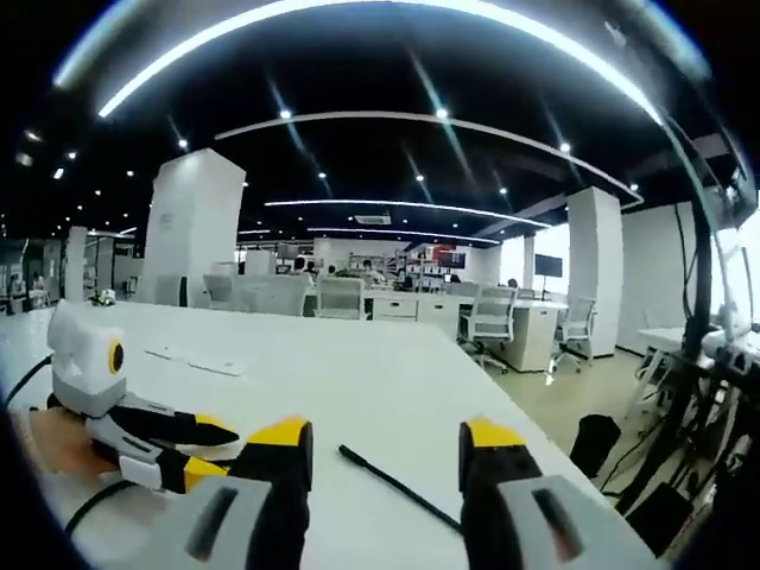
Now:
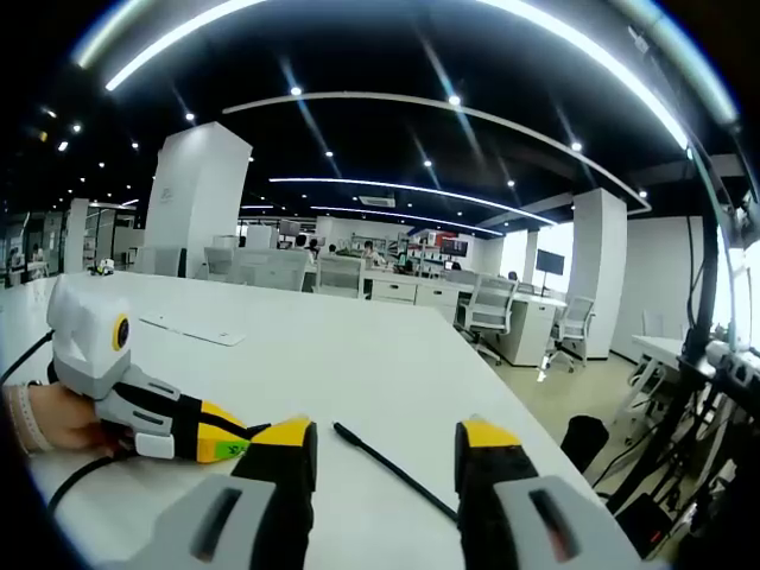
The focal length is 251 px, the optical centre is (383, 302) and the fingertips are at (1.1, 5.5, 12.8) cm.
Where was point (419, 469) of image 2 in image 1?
[423, 485]
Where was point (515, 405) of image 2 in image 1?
[519, 415]
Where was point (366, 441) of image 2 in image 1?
[371, 462]
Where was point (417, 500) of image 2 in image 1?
[421, 513]
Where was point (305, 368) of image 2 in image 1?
[310, 393]
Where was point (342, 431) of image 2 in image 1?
[348, 453]
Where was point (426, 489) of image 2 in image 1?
[430, 503]
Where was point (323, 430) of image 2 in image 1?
[327, 452]
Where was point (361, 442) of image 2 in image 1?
[366, 463]
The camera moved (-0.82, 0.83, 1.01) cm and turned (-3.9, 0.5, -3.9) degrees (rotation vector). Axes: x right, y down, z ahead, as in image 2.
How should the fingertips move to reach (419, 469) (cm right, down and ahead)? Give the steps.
Match in image 1: (423, 485)
Lens distortion: too large to triangulate
Depth ~ 17.8 cm
Right of the camera ~ 3.1 cm
Down from the camera ~ 14.2 cm
From the fingertips = (right, down, depth) - fingertips = (3.1, 14.2, 17.8) - (1.1, 5.5, 12.8) = (2.0, 8.7, 5.0) cm
Between the fingers? no
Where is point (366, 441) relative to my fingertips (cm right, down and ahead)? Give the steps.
Match in image 1: (371, 462)
Lens distortion: too large to triangulate
Depth ~ 21.0 cm
Right of the camera ~ -1.6 cm
Down from the camera ~ 13.1 cm
From the fingertips = (right, down, depth) - fingertips = (-1.6, 13.1, 21.0) - (1.1, 5.5, 12.8) = (-2.7, 7.6, 8.2) cm
Between the fingers? no
